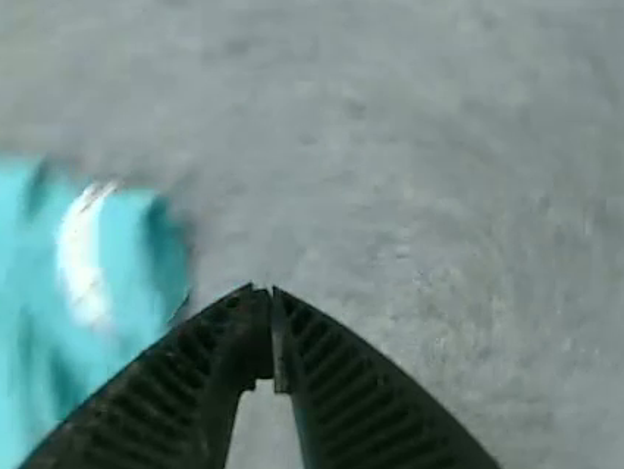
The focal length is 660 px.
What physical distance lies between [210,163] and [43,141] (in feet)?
0.20

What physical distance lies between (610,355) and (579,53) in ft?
0.42

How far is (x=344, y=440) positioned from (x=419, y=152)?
0.20m

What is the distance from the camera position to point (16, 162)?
0.24 meters

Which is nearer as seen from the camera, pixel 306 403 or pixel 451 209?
pixel 306 403

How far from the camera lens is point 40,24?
0.812ft

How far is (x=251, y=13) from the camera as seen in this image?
10.34 inches

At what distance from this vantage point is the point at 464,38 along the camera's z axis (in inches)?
11.05

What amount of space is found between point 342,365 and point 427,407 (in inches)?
0.67

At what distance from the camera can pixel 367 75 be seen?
10.72 inches

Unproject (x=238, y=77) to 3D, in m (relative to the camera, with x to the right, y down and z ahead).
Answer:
(-0.029, -0.062, 0.261)

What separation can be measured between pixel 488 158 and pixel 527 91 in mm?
33

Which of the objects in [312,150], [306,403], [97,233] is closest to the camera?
[306,403]

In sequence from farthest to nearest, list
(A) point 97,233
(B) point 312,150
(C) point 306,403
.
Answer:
(B) point 312,150
(A) point 97,233
(C) point 306,403

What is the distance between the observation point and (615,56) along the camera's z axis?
11.57 inches

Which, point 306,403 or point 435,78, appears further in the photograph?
point 435,78

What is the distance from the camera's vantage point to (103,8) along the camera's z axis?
9.91 inches

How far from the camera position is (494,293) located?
0.923ft

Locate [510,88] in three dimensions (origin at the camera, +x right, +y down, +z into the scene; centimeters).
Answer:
(8.3, -6.1, 28.4)

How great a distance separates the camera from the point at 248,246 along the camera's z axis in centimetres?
26.1

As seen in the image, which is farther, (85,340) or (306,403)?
(85,340)

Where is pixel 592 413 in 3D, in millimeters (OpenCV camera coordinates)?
(119, 76, 289)

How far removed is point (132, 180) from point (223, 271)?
4.9 centimetres
